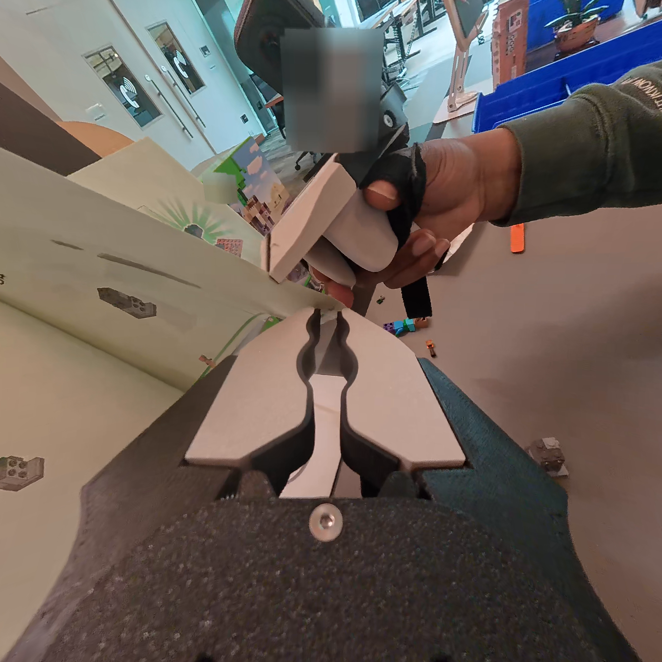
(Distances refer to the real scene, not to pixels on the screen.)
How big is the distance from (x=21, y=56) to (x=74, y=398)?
506.4 centimetres

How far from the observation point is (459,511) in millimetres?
54

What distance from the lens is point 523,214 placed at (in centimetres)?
22.6

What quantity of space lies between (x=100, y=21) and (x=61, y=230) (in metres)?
5.716

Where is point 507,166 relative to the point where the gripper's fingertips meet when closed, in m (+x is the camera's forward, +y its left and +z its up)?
(0.062, -0.132, 0.112)

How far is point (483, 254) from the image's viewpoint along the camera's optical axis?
1.411 feet

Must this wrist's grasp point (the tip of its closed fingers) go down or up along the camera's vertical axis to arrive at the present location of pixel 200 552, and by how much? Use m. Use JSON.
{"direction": "down", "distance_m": 0.045}

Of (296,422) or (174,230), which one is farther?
(174,230)

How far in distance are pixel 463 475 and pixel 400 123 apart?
14.8 centimetres

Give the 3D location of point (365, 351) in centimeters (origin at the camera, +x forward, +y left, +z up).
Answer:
(9.7, -1.2, -0.7)

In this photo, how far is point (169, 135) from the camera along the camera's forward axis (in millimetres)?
4127

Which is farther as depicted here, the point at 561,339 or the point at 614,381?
the point at 561,339

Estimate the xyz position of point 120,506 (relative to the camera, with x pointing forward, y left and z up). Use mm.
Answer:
(54, 41, -34)

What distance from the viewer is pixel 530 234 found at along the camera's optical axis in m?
0.414

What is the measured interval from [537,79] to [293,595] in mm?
840

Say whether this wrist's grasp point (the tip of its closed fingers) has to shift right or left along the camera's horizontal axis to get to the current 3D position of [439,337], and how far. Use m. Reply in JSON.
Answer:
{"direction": "right", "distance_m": 0.148}

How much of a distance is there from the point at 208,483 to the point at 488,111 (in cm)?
83.2

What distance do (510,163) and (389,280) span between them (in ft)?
0.407

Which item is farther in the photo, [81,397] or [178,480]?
[81,397]

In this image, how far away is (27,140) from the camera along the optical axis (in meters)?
0.214

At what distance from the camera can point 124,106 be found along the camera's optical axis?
3.668 meters

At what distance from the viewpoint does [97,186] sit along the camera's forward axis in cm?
22.6

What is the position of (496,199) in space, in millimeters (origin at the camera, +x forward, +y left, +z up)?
(216, -129, 102)

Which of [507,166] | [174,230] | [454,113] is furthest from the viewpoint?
[454,113]

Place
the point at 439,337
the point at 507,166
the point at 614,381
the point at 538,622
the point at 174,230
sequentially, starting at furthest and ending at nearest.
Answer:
1. the point at 439,337
2. the point at 614,381
3. the point at 507,166
4. the point at 174,230
5. the point at 538,622

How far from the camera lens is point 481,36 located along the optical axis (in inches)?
65.22

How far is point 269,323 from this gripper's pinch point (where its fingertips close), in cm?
14.3
